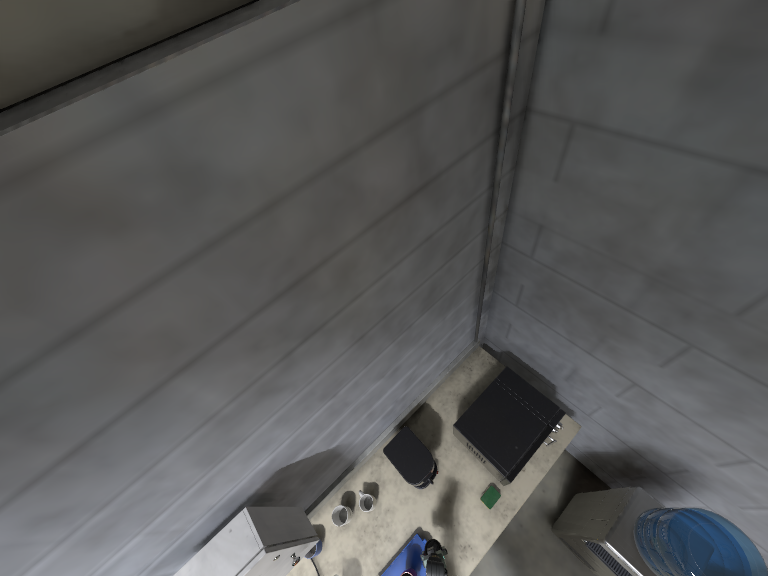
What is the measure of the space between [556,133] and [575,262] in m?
0.50

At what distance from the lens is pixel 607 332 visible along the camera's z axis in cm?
129.6

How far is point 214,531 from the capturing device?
1.13 metres

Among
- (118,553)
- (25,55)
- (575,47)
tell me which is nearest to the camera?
(25,55)

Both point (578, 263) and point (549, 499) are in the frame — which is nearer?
point (578, 263)

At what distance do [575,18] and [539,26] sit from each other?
0.09 metres

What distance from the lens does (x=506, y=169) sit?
1.08 metres

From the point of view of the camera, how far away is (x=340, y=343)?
3.247ft

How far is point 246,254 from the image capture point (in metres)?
0.59

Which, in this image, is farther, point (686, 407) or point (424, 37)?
point (686, 407)

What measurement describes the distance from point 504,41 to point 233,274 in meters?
0.81

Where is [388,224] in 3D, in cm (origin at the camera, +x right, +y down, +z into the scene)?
(1.2, -16.9, 82.2)

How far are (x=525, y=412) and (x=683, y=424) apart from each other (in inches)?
24.16

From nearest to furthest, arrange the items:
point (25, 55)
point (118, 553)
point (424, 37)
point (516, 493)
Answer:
1. point (25, 55)
2. point (424, 37)
3. point (118, 553)
4. point (516, 493)

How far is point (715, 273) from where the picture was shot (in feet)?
2.79

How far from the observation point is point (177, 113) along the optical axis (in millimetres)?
408

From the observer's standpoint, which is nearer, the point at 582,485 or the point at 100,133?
the point at 100,133

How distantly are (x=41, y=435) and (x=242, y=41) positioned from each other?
2.310 ft

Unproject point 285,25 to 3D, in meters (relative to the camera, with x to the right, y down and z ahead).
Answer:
(-0.138, -0.367, 0.433)

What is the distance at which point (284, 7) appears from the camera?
1.383ft

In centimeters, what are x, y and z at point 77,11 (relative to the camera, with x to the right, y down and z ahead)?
(-35.7, -32.2, 36.1)

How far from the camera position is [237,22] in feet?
1.34

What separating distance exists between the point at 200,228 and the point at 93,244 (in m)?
0.13
